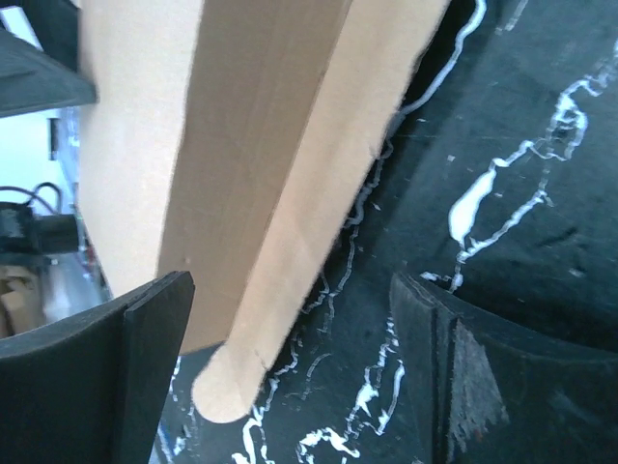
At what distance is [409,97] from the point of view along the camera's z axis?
0.468 ft

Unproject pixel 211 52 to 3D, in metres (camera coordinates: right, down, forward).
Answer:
(-0.036, -0.067, 0.139)

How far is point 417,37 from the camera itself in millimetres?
126

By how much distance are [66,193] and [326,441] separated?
0.760m

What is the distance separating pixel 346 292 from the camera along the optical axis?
7.08 inches

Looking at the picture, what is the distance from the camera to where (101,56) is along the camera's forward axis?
22.9 cm

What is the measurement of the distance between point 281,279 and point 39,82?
0.197 m

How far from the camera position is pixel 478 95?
0.123m

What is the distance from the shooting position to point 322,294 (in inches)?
7.61

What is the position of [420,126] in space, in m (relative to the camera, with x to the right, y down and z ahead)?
(0.041, -0.040, 0.140)

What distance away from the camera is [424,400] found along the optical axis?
0.111 meters

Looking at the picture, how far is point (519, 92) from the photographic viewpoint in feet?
0.373

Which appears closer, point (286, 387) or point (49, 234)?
point (286, 387)

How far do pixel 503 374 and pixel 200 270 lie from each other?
0.168 metres

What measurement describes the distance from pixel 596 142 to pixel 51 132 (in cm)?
92.1

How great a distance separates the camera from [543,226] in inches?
4.45

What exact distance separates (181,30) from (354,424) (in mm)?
190

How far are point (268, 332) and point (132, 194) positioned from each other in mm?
108

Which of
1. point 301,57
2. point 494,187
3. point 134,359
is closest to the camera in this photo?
point 134,359

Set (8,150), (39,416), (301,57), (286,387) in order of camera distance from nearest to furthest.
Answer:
(39,416) < (301,57) < (286,387) < (8,150)

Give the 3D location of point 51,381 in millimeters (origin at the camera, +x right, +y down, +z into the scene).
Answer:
(-47, 27, 69)

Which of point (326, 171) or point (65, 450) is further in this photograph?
point (326, 171)

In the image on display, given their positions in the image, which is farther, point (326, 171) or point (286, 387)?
point (286, 387)
